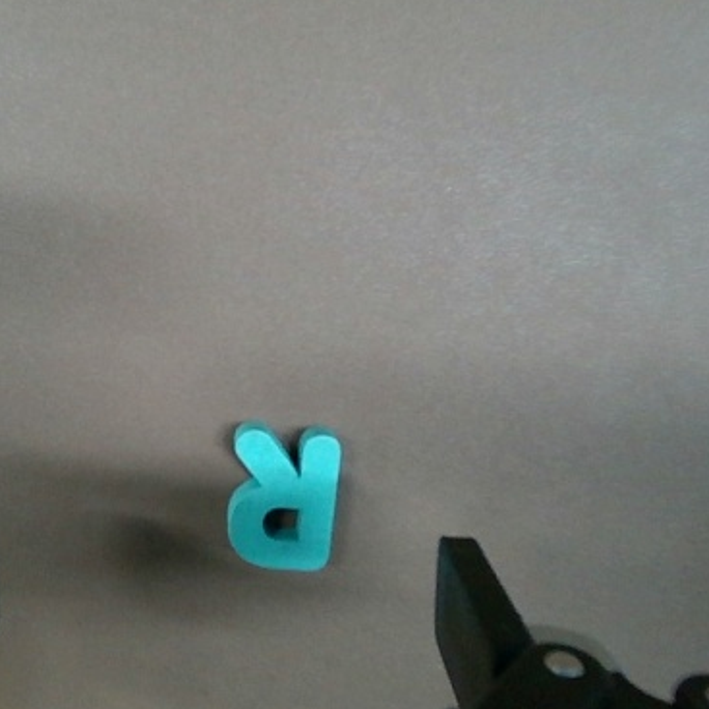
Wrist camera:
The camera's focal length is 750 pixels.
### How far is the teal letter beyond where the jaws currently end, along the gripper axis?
0.6 inches

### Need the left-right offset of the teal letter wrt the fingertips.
0.7 inches to the right

